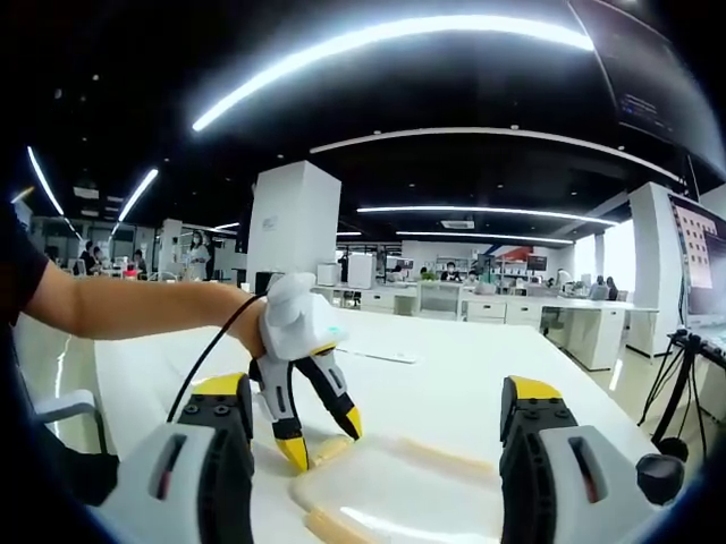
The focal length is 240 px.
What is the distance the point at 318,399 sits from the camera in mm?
347

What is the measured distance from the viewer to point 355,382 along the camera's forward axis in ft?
1.397

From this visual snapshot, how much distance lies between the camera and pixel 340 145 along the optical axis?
2925 mm

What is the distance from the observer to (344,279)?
3.239 m

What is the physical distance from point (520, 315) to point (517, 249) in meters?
3.627

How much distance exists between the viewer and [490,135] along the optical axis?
231.6 cm

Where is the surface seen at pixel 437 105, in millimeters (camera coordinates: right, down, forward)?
(662, -1838, 2024)

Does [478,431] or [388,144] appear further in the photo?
[388,144]

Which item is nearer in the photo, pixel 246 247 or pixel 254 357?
pixel 254 357

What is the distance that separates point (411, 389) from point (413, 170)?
3.772 meters

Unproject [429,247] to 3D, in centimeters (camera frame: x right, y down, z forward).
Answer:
(123.0, -68.0, 535.2)

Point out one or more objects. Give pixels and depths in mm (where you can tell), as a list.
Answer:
- long side latch (445, 460): 201 mm
- box (396, 499)

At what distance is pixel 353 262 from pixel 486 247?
11.968ft

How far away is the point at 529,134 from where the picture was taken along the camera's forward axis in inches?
75.80

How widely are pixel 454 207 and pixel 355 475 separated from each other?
523.8 centimetres

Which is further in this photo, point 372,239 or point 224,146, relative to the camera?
point 372,239

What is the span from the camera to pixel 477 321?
223.6 cm

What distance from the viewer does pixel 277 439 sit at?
0.599ft
